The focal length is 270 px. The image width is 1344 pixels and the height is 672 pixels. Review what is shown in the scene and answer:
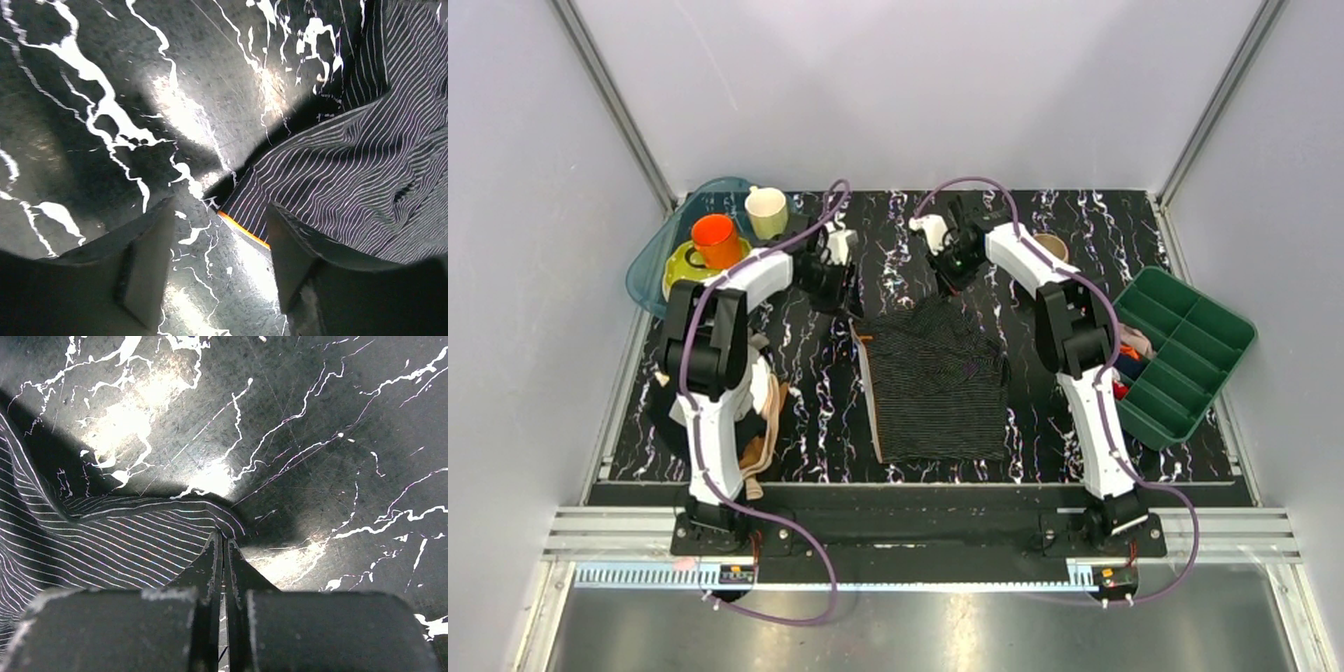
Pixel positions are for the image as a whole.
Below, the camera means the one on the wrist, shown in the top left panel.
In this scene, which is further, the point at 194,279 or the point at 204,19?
the point at 194,279

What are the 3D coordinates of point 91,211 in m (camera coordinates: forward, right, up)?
(0.148, -0.073, -0.022)

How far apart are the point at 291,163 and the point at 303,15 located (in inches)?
3.68

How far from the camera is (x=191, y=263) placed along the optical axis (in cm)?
18.9

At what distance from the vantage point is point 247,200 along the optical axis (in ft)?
0.594

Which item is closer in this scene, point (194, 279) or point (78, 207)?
point (78, 207)

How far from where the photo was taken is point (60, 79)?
0.401 feet

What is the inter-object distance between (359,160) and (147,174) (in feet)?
0.535

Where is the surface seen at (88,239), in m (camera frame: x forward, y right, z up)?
(0.152, -0.077, -0.039)

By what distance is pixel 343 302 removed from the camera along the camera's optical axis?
58 mm

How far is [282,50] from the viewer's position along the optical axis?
164 mm

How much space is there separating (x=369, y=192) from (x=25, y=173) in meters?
0.256

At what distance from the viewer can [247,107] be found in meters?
0.167

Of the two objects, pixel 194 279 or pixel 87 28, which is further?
pixel 194 279

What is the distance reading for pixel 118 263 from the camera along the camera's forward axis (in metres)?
0.067

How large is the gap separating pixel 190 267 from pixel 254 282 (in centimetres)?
6.3

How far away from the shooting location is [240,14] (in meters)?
0.147

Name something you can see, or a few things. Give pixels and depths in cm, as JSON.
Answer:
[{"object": "underwear", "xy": [350, 169], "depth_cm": 21.6}]
